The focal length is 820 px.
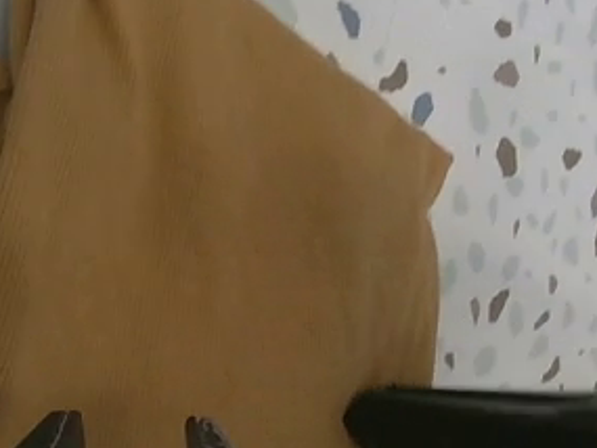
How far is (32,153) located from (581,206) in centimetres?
33.9

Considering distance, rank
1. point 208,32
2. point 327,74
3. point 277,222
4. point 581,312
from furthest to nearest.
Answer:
point 581,312
point 327,74
point 277,222
point 208,32

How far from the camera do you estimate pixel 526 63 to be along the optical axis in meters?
0.409

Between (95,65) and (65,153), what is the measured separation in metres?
0.026

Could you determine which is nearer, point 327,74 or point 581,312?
point 327,74

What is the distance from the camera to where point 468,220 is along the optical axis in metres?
0.386

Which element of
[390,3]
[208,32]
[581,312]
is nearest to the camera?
[208,32]

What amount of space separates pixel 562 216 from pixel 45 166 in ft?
1.043

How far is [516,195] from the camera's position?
1.360 ft

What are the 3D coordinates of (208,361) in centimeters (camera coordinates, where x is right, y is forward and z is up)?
(-2.7, 24.2, -4.1)

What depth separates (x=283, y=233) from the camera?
0.268 m

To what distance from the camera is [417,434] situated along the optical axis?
25.4 cm

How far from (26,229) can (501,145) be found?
0.261 metres

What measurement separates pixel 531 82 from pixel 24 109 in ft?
0.920

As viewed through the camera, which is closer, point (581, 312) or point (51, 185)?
point (51, 185)

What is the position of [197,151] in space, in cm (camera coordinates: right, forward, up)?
(-3.0, 24.1, 2.1)

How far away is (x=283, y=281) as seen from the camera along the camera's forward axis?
0.873 feet

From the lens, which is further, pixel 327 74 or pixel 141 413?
pixel 327 74

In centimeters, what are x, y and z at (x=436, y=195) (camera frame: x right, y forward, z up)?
(5.3, 33.5, 1.0)

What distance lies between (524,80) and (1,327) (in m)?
0.294

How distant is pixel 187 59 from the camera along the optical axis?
9.38 inches

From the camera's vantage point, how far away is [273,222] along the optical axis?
26.4cm

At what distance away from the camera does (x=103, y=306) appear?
0.217 metres
